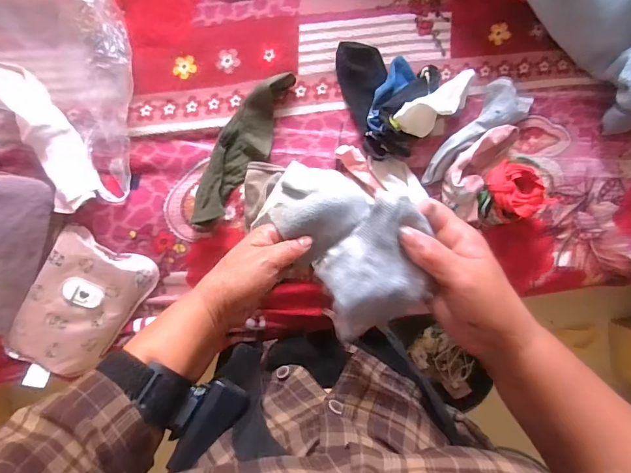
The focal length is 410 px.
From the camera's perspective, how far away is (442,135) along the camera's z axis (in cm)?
70.7

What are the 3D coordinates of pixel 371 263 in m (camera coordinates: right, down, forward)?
(0.037, 0.018, 0.267)

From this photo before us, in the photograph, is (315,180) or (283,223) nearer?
(283,223)

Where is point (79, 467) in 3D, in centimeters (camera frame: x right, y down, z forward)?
(-14.3, 14.1, 26.3)

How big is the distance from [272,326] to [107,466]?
0.478 m

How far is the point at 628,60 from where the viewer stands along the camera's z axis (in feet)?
2.060

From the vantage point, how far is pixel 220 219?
70.5 cm

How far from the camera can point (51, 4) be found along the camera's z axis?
63.7 centimetres

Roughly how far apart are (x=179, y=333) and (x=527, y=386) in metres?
0.252

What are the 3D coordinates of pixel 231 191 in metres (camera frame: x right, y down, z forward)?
(-0.138, -0.075, 0.701)

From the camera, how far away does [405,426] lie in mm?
296

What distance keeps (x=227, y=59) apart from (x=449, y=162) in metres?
0.407

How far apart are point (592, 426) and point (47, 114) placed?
2.498 ft

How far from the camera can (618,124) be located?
66.4 cm

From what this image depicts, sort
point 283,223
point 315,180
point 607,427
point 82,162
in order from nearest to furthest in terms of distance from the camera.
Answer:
1. point 607,427
2. point 283,223
3. point 315,180
4. point 82,162

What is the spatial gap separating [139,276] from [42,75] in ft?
1.123

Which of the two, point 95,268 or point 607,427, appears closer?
point 607,427

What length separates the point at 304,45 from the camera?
695 mm

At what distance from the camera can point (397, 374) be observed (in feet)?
1.373

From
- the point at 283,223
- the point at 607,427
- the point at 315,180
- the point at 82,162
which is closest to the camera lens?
the point at 607,427

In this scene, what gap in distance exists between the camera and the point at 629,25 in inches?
24.31

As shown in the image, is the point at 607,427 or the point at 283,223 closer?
the point at 607,427
